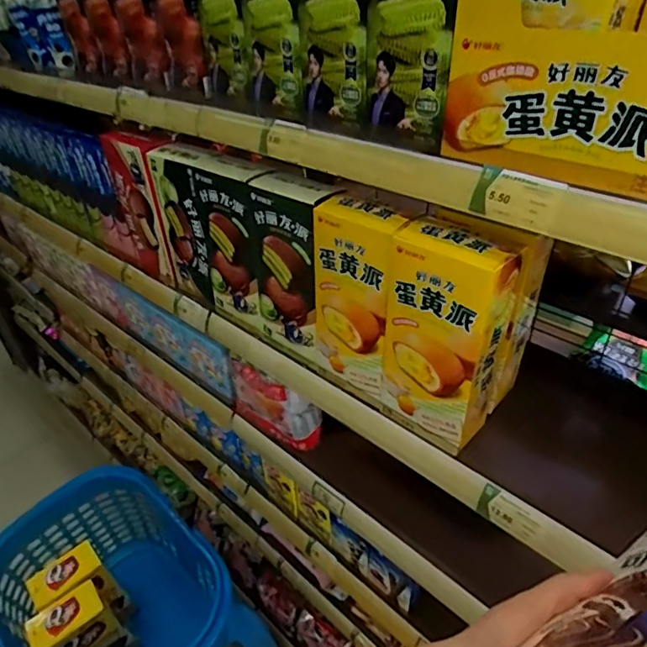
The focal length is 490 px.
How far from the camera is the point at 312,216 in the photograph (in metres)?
0.545

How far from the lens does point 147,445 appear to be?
1559mm

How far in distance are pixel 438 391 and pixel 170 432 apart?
0.997 metres

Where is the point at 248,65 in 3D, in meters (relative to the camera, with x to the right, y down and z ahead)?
(-0.085, -0.290, 0.555)

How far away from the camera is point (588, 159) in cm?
36.5

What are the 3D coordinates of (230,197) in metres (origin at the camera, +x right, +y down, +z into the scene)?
(-0.121, -0.164, 0.642)

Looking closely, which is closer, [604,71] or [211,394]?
[604,71]

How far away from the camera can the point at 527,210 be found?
0.400m

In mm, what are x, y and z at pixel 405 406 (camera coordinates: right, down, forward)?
(95, 96, 571)

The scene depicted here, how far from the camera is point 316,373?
2.237ft

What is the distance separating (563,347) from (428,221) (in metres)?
0.480

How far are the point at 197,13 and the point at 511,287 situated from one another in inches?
18.47

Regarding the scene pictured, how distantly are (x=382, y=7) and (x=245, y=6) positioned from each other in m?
0.179

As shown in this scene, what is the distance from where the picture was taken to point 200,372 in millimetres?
956

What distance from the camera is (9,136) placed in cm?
93.1

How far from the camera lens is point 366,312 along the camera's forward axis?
1.801 ft

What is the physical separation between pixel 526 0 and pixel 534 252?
0.215m

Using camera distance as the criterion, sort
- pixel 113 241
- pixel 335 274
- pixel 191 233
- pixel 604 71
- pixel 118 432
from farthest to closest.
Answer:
pixel 118 432
pixel 113 241
pixel 191 233
pixel 335 274
pixel 604 71

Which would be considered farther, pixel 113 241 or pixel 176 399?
pixel 176 399

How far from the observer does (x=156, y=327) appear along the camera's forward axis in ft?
3.366

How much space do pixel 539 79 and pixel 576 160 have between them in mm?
66

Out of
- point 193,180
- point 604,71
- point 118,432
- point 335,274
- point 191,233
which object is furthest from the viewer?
point 118,432

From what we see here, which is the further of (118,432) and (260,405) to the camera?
(118,432)
